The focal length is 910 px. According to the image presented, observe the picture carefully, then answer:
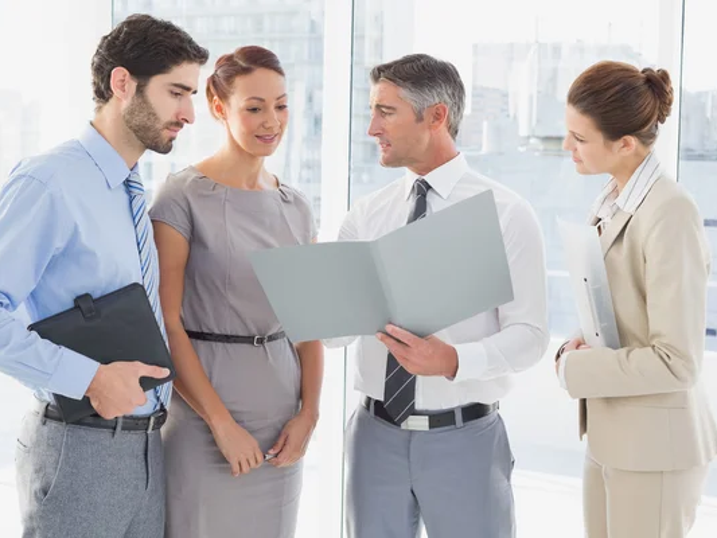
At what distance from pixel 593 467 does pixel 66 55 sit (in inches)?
108

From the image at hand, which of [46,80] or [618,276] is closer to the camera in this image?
[618,276]

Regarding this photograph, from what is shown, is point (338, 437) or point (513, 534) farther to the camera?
point (338, 437)

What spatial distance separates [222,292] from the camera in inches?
85.7

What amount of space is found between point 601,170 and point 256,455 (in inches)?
40.8

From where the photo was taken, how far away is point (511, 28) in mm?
3013

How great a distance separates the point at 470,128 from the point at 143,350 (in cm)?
159

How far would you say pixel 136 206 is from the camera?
76.8 inches

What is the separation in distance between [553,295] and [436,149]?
1.01 metres

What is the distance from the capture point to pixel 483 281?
1.86m

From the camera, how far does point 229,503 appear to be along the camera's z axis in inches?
86.4

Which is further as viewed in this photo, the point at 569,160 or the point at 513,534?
the point at 569,160

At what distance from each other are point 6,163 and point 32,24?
2.08 ft

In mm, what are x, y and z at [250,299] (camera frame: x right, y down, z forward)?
(-258, 73, 2196)

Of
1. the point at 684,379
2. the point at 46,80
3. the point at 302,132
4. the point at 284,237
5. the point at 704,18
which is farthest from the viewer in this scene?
the point at 46,80

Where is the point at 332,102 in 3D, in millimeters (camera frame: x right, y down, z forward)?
(-90, -586, 3225)

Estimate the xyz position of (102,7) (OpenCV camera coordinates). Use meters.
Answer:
(-0.99, -1.02, 3.56)

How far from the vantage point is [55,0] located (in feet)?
12.4

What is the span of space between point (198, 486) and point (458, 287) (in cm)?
82

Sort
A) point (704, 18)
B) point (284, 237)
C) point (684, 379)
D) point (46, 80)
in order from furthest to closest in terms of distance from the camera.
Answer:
point (46, 80) > point (704, 18) > point (284, 237) > point (684, 379)

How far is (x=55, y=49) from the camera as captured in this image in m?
3.86

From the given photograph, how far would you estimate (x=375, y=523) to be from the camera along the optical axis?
6.96 ft

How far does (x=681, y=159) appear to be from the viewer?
2816 millimetres
